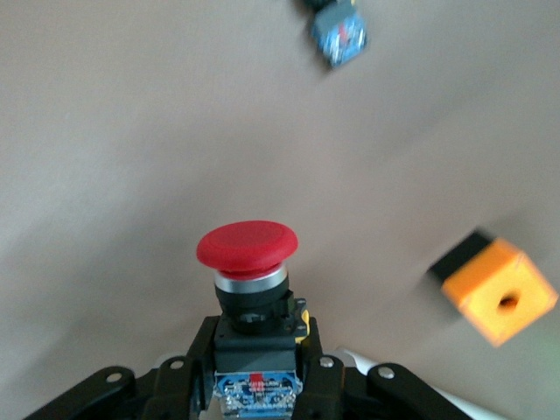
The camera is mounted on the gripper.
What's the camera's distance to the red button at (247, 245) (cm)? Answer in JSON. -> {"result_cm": 13.0}
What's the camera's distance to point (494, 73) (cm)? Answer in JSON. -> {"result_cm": 30.8}
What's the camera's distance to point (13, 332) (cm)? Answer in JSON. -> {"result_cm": 36.0}
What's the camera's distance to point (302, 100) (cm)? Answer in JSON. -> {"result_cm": 30.2}
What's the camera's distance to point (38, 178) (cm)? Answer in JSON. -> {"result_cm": 30.6}
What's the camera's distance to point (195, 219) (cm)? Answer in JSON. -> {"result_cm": 33.5}
